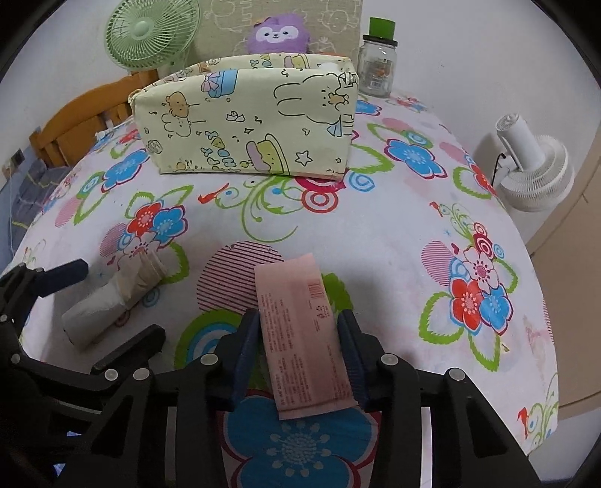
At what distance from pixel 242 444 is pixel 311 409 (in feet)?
0.134

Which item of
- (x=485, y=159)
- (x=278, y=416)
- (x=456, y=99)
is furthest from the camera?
(x=485, y=159)

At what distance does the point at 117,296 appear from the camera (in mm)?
115

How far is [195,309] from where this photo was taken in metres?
0.127

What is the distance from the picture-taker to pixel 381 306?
0.425 feet

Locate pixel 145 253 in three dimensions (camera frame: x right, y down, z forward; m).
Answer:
(-0.112, -0.003, 0.143)

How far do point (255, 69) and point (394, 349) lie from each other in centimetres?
19.6

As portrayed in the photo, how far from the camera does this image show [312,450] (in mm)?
84

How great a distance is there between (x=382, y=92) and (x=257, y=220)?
0.418 meters

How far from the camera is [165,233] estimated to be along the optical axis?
0.160m

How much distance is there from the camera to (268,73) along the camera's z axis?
11.6cm

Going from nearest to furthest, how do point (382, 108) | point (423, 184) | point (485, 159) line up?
1. point (423, 184)
2. point (382, 108)
3. point (485, 159)

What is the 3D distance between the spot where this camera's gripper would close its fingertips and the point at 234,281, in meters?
0.047

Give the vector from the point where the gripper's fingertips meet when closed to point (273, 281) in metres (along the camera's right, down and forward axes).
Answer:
(-0.015, -0.022, 0.002)

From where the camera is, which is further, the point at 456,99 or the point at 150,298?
the point at 456,99

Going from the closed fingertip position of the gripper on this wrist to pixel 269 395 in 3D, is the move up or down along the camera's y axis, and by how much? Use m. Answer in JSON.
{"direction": "down", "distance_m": 0.033}

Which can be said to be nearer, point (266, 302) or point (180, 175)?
point (266, 302)

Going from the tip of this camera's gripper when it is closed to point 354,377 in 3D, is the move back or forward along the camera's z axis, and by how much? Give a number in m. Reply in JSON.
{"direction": "back", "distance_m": 0.049}

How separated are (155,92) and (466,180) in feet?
1.086

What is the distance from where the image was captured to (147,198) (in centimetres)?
18.6

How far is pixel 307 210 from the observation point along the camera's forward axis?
0.565 ft

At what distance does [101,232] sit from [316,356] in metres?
0.220

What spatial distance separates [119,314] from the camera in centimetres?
11.6

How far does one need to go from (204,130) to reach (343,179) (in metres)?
0.126

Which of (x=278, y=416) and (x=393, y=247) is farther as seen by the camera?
(x=393, y=247)

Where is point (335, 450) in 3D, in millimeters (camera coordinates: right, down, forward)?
(18, 96, 84)

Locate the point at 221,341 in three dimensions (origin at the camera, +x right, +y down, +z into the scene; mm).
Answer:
(-32, 35, 88)
